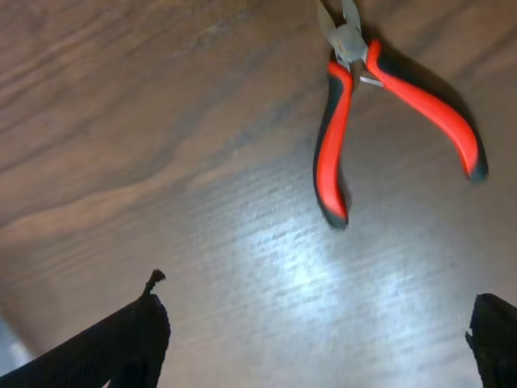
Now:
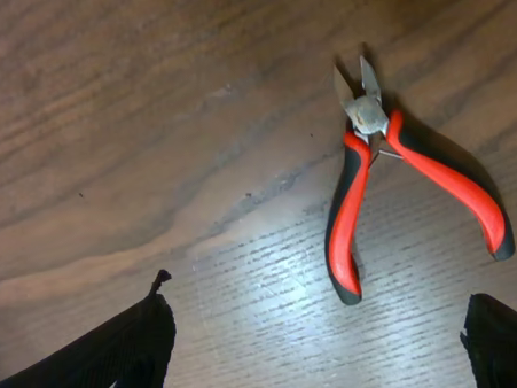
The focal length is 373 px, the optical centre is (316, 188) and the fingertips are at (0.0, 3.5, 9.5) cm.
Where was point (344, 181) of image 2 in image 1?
[329, 110]
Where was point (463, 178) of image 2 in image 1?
[440, 103]
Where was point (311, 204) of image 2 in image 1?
[300, 136]
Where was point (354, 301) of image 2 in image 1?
[342, 230]
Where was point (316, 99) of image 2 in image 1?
[301, 33]
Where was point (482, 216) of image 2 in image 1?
[457, 140]
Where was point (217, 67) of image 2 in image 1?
[209, 2]
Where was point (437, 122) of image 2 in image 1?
[414, 51]
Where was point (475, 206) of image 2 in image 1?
[451, 130]
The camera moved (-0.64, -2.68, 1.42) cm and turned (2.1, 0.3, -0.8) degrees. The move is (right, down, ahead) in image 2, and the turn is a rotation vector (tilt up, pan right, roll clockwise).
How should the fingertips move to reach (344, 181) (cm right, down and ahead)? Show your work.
In image 1: (329, 110)
Lens distortion: small
Without the rotation = (329, 110) rotated by (-2.1, -0.3, 0.8) degrees = (328, 124)
Parallax in y = 124 - 181 = -57 px
Pixels from centre = 124 - 188 = -64 px
Depth = (focal length × move down - pixels from centre × move ahead) / parallax = (373 × (-2.68) - (-64) × 1.42) / (-57) = (-999.64 - (-90.88)) / (-57) = -908.76 / (-57) = 15.9 cm
Right of the camera = (x - centre x) × depth / focal length = (344 - 316) × 15.9 / 373 = 1.2 cm
Down from the camera = (y - centre y) × depth / focal length = (181 - 188) × 15.9 / 373 = -0.3 cm
Offset = (right, down, depth) - fingertips = (1.2, -0.3, 15.9) - (0.0, 3.5, 9.5) = (1.2, -3.8, 6.4) cm
Would closing now pinch that exact spot? no
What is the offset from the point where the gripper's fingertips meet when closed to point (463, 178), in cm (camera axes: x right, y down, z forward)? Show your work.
In image 1: (440, 103)
Lens distortion: small
Without the rotation = (440, 103) rotated by (-2.1, -0.3, 0.8) degrees = (438, 119)
Parallax in y = 119 - 178 = -59 px
Pixels from centre = 119 - 188 = -69 px
Depth = (focal length × move down - pixels from centre × move ahead) / parallax = (373 × (-2.68) - (-69) × 1.42) / (-59) = (-999.64 - (-97.98)) / (-59) = -901.66 / (-59) = 15.3 cm
Right of the camera = (x - centre x) × depth / focal length = (463 - 316) × 15.3 / 373 = 6.0 cm
Down from the camera = (y - centre y) × depth / focal length = (178 - 188) × 15.3 / 373 = -0.4 cm
Offset = (right, down, depth) - fingertips = (6.0, -0.4, 15.3) - (0.0, 3.5, 9.5) = (6.0, -3.9, 5.8) cm
Would closing now pinch that exact spot? no
